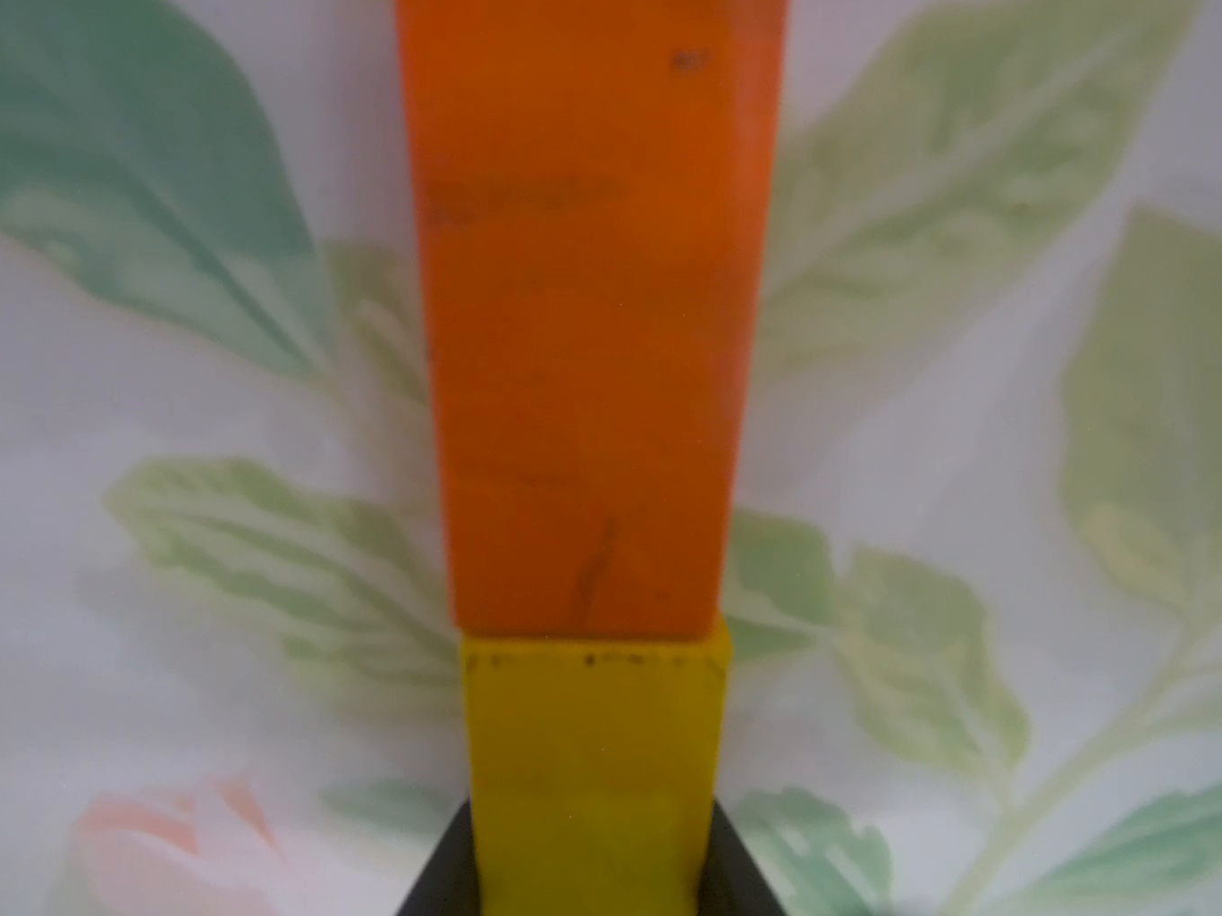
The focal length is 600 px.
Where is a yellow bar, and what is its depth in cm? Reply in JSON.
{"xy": [595, 799], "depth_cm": 7.5}
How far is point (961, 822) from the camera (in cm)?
9.9
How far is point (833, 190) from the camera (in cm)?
6.0
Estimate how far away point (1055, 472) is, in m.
0.074
